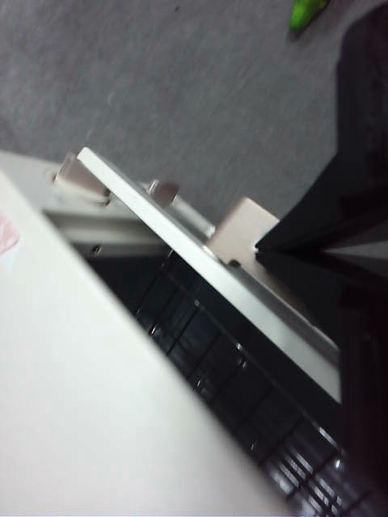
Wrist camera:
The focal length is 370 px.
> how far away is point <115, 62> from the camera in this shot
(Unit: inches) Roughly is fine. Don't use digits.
seventeen inches
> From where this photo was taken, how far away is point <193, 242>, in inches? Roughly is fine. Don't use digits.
six inches
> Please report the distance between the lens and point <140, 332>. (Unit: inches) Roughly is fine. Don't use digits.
six inches
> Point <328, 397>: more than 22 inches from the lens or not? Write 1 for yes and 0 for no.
0
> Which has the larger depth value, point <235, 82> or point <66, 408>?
point <235, 82>
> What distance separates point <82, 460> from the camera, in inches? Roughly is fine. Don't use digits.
six inches
